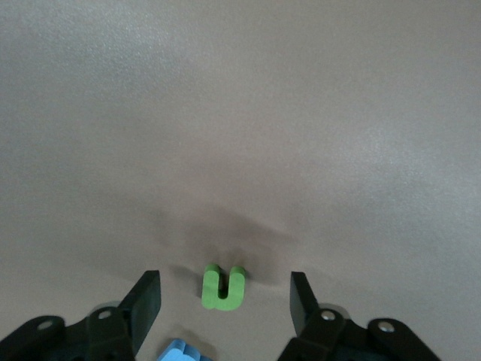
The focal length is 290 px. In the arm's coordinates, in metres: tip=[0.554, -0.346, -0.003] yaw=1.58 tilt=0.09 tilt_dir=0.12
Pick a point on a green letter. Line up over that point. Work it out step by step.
Green letter: at (224, 303)
Where the gripper would land: (224, 293)
Offset right in the image ≈ 0.000 m
Offset up in the image ≈ -0.005 m
Image right, in the arm's axes = (cos(yaw), sin(yaw)) = (cos(1.58), sin(1.58)) = (-0.009, 1.000)
Image up, in the arm's axes = (-sin(yaw), cos(yaw)) = (-1.000, -0.009)
Move = offset right × image right + offset up × image up = 0.000 × (-0.009, 1.000) + (-0.005) × (-1.000, -0.009) = (0.005, 0.000) m
Goal = tip + move = (0.554, -0.346) + (0.005, 0.000) = (0.559, -0.346) m
Distance to move = √(0.005² + 0.000²) = 0.005 m
Lined up already (within 0.02 m)? 0.005 < 0.02, so yes
